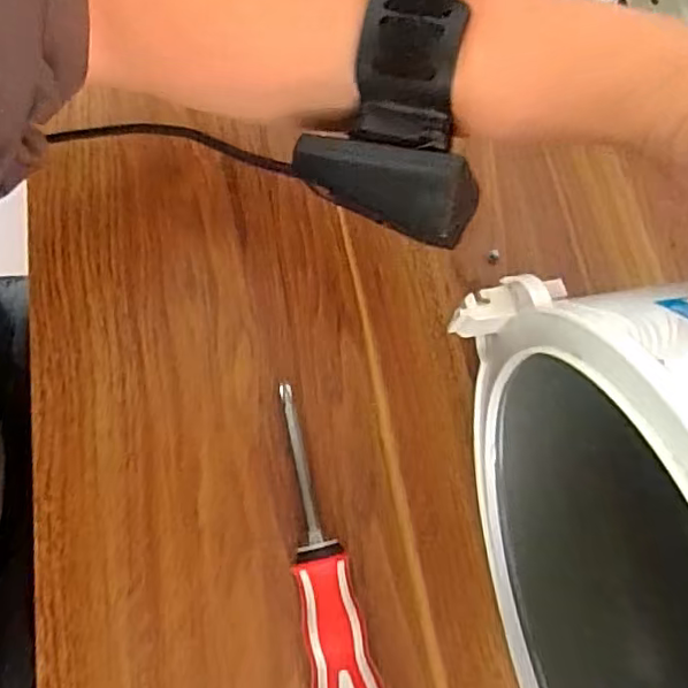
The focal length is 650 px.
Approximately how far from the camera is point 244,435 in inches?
13.26

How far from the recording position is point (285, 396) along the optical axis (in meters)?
0.336

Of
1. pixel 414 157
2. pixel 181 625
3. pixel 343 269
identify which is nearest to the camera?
pixel 414 157

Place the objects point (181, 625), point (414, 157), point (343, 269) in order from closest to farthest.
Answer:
point (414, 157), point (181, 625), point (343, 269)

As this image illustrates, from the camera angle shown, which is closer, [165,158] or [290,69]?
[290,69]

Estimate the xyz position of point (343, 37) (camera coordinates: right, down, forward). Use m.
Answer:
(0.000, -0.113, 0.221)

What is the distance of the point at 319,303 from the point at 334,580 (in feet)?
0.427

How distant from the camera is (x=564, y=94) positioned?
8.01 inches

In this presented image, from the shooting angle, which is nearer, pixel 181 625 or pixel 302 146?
pixel 302 146

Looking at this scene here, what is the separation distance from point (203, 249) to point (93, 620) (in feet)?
0.599

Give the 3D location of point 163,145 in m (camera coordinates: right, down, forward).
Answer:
(-0.105, -0.116, 0.354)

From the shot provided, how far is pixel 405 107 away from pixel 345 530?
0.205 meters

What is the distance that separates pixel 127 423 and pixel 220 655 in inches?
4.34

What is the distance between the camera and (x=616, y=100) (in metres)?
0.198

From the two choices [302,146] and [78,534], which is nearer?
[302,146]

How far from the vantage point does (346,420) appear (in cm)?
34.5

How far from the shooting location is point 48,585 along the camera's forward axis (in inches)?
12.82

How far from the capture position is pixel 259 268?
0.357 m

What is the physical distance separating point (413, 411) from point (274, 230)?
121 millimetres

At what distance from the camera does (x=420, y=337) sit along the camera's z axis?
356mm

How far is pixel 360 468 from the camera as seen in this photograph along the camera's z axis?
0.343 m

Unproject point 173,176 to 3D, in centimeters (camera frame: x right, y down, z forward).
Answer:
(-9.9, -9.7, 35.5)
